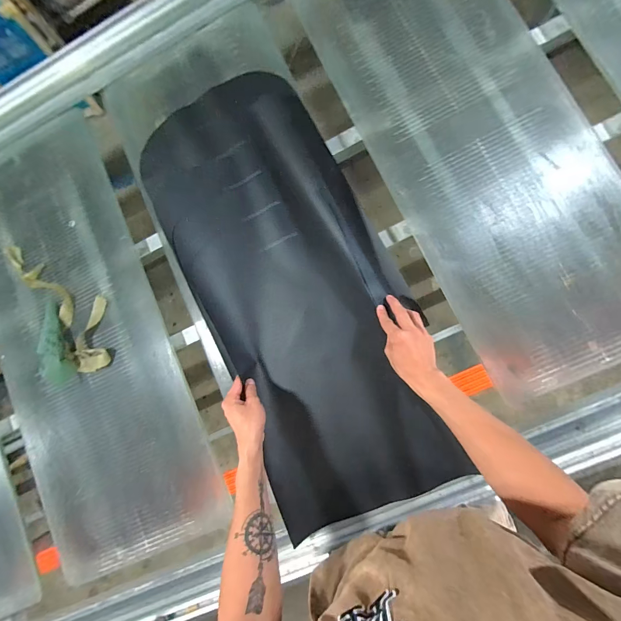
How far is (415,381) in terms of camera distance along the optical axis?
501 mm

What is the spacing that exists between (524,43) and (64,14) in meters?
2.13

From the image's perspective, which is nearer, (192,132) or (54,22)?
(192,132)

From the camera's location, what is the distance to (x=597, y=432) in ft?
1.83

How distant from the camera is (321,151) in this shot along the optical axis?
64.2 cm

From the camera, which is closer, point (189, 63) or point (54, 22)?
point (189, 63)

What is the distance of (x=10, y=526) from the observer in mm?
730

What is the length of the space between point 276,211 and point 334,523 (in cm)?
67.4

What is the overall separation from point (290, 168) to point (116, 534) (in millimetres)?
922

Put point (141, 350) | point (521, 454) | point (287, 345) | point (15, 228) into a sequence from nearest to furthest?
1. point (521, 454)
2. point (287, 345)
3. point (141, 350)
4. point (15, 228)

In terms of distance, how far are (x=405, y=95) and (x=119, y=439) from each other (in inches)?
40.21

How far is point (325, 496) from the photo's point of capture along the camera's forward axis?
0.60m

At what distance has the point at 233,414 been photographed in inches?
21.27

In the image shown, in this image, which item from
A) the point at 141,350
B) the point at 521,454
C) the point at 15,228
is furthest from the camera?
the point at 15,228

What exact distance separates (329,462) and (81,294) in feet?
2.32

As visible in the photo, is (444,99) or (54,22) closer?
(444,99)

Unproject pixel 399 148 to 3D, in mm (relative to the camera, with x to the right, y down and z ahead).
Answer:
(194, -353, 652)

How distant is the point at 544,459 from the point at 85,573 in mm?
943

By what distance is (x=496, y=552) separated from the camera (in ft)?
0.83

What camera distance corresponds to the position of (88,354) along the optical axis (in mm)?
715

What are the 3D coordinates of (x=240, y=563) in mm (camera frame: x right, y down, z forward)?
(-96, 347, 408)

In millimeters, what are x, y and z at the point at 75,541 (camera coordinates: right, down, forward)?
(-550, 541, 699)

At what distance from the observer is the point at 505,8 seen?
0.65 m
